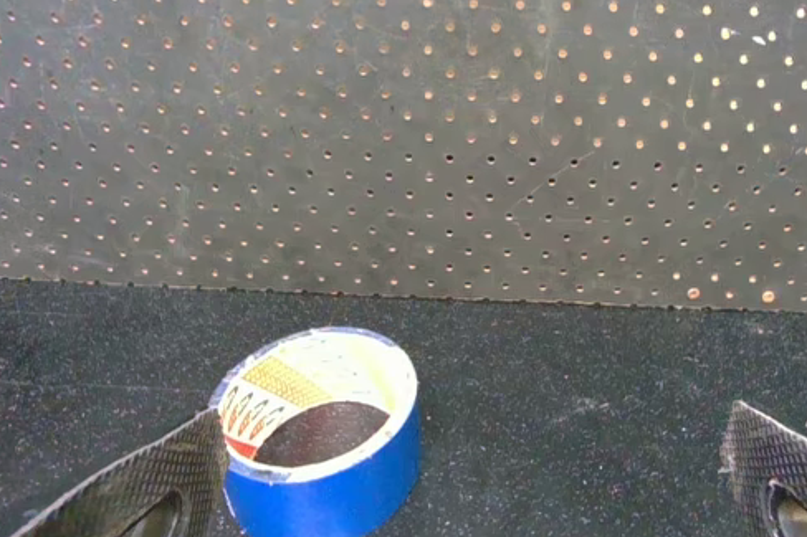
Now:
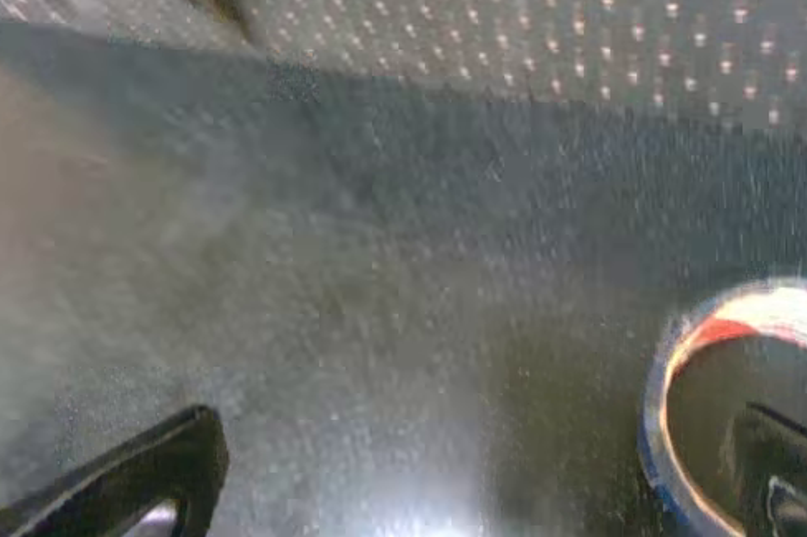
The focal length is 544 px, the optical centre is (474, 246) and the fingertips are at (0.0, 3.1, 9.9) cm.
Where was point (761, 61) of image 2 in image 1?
[337, 243]
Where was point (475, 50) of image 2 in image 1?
[153, 251]
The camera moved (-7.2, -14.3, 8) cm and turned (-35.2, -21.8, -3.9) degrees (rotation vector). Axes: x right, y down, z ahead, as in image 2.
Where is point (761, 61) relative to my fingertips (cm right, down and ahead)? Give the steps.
Same point in image 1: (337, 243)
Lens distortion: small
Without the rotation = (337, 243) rotated by (35.2, 21.8, 3.9) degrees = (562, -146)
Shift in y = -146 - 61 = -207 px
Pixels from centre = -146 - 246 = -392 px
Depth = (focal length × move down - pixels from centre × move ahead) / shift = (544 × (-14.3) - (-392) × 8) / (-207) = (-7779.2 - (-3136)) / (-207) = -4643.2 / (-207) = 22.4 cm
Right of the camera = (x - centre x) × depth / focal length = (761 - 474) × 22.4 / 544 = 11.8 cm
Down from the camera = (y - centre y) × depth / focal length = (61 - 246) × 22.4 / 544 = -7.6 cm
From the fingertips = (right, down, depth) - fingertips = (11.8, -7.6, 22.4) - (0.0, 3.1, 9.9) = (11.8, -10.7, 12.5) cm
Between the fingers? no
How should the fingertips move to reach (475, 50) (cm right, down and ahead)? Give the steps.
Same point in image 1: (153, 251)
Lens distortion: small
Without the rotation = (153, 251) rotated by (35.2, 21.8, 3.9) degrees = (371, -124)
Shift in y = -124 - 50 = -174 px
Pixels from centre = -124 - 246 = -370 px
Depth = (focal length × move down - pixels from centre × move ahead) / shift = (544 × (-14.3) - (-370) × 8) / (-174) = (-7779.2 - (-2960)) / (-174) = -4819.2 / (-174) = 27.7 cm
Right of the camera = (x - centre x) × depth / focal length = (475 - 474) × 27.7 / 544 = 0.1 cm
Down from the camera = (y - centre y) × depth / focal length = (50 - 246) × 27.7 / 544 = -10.0 cm
From the fingertips = (right, down, depth) - fingertips = (0.1, -10.0, 27.7) - (0.0, 3.1, 9.9) = (0.1, -13.1, 17.8) cm
Between the fingers? no
